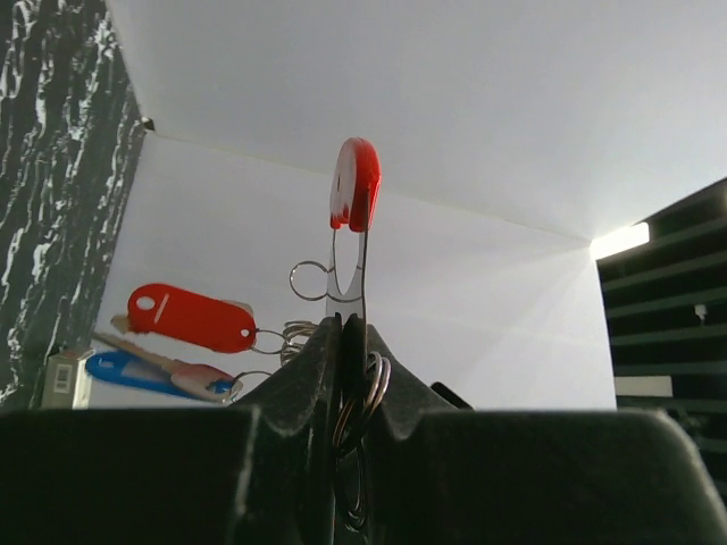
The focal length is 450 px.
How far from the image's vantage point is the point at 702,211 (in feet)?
6.949

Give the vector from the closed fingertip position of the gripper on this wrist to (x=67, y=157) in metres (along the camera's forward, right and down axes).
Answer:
(0.307, -0.296, -0.141)

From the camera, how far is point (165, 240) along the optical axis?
745mm

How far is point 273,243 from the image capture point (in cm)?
79.8

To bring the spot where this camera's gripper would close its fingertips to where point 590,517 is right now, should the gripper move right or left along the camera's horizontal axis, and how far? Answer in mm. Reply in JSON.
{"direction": "right", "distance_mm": 17}

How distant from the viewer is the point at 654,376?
2108 millimetres

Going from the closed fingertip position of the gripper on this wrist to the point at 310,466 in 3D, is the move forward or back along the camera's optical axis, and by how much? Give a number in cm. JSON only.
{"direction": "back", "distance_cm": 9.9}

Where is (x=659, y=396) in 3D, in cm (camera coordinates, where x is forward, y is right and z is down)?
(206.6, 142.8, 57.1)

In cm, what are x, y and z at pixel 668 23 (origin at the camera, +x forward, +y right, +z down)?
(48.5, 34.5, -27.8)

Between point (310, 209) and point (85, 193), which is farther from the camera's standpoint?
point (310, 209)

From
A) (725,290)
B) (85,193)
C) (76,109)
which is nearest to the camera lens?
(76,109)

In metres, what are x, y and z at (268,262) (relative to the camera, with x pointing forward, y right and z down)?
(0.786, -0.153, -0.022)

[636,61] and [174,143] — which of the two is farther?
[174,143]

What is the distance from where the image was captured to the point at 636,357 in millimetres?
2204

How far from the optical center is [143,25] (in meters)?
0.551

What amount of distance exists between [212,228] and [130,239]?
0.434ft

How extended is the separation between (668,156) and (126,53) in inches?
32.31

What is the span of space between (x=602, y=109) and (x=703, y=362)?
190.2 centimetres

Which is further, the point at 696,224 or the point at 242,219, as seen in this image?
the point at 696,224

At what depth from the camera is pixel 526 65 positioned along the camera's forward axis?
22.07 inches

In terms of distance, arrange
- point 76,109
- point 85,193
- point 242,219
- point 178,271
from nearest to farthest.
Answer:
point 76,109
point 85,193
point 178,271
point 242,219

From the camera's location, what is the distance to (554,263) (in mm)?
956

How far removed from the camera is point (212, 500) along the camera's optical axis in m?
0.030

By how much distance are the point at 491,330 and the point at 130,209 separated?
0.681m

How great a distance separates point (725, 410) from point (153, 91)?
2356 mm

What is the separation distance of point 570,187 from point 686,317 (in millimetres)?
1732

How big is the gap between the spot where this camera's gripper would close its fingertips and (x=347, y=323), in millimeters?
17
